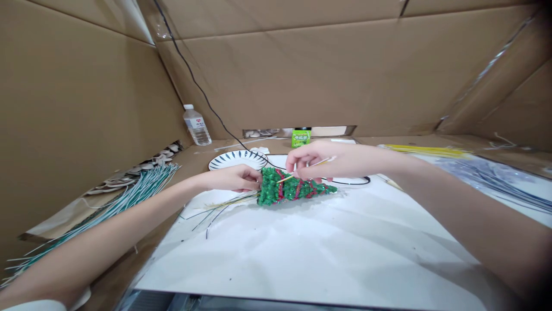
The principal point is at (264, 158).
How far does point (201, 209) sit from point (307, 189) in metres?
0.215

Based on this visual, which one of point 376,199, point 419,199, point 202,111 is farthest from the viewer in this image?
point 202,111

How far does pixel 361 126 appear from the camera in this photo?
1.884 ft

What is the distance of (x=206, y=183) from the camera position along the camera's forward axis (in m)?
0.201

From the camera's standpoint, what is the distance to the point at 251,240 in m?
0.221

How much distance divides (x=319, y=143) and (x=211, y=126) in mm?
564

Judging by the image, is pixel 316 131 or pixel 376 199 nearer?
pixel 376 199

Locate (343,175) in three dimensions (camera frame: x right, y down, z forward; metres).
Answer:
(0.087, 0.025, 0.149)

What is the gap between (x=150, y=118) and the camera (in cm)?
41.9

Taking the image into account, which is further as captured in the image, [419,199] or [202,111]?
[202,111]

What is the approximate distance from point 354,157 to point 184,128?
2.089ft

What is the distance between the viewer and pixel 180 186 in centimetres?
19.3

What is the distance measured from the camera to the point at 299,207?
276 millimetres

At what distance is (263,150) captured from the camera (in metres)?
0.482

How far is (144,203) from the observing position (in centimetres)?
18.2

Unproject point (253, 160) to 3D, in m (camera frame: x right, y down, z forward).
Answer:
(-0.036, 0.010, 0.472)

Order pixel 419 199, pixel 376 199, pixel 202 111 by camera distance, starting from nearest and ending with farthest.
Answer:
pixel 419 199 → pixel 376 199 → pixel 202 111

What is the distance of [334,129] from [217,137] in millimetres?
546

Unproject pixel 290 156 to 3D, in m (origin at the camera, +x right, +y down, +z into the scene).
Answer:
(0.039, -0.003, 0.198)

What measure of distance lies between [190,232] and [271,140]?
0.500 m

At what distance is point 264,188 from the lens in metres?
0.235

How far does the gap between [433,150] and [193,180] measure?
68.4cm
